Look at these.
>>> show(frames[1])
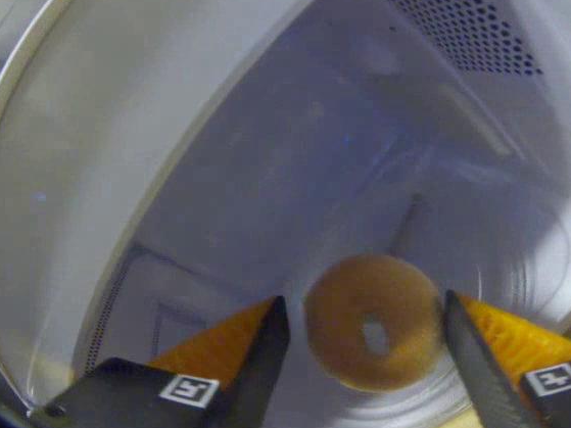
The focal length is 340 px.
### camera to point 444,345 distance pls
12.7 cm

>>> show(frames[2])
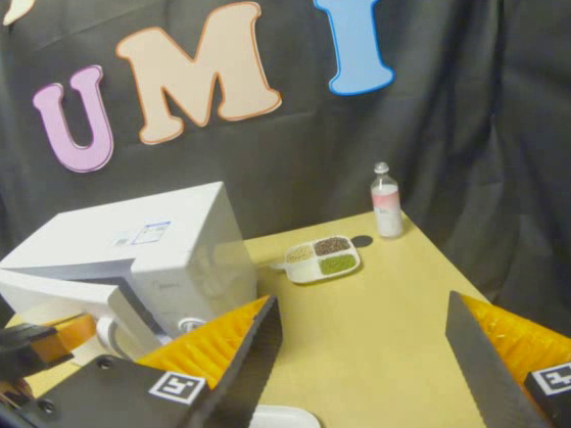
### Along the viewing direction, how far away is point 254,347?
12.0 cm

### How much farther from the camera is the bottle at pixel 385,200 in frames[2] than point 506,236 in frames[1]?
50.3 cm

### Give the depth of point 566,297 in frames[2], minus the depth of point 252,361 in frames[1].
53.2 cm

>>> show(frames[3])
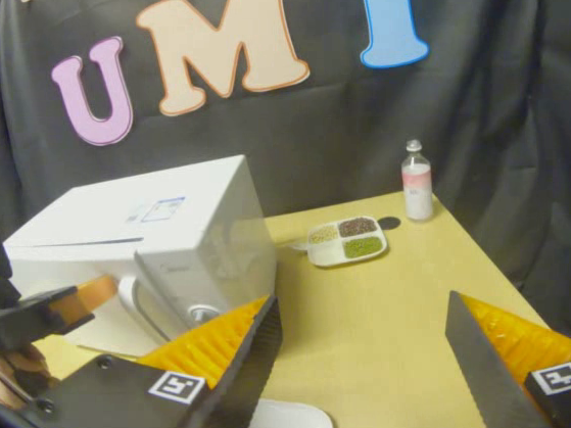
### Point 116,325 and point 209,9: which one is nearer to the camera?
Point 116,325

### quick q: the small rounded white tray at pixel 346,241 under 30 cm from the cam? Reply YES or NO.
NO

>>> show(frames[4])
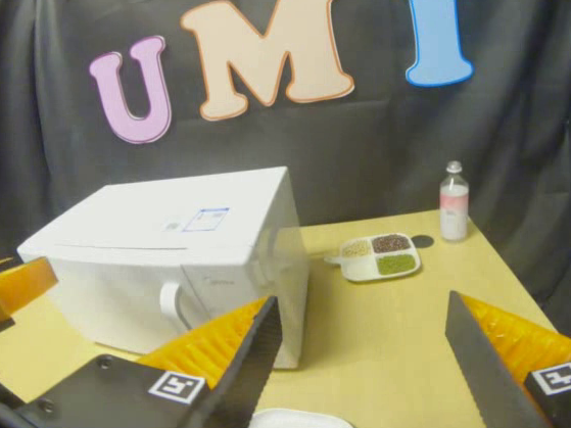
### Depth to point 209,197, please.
49.5 cm

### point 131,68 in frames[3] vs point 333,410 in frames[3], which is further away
Point 131,68 in frames[3]

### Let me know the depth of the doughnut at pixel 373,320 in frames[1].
13.1 cm

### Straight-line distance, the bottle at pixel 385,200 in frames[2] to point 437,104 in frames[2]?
32.7 cm

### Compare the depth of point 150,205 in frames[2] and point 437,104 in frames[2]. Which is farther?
Point 437,104 in frames[2]

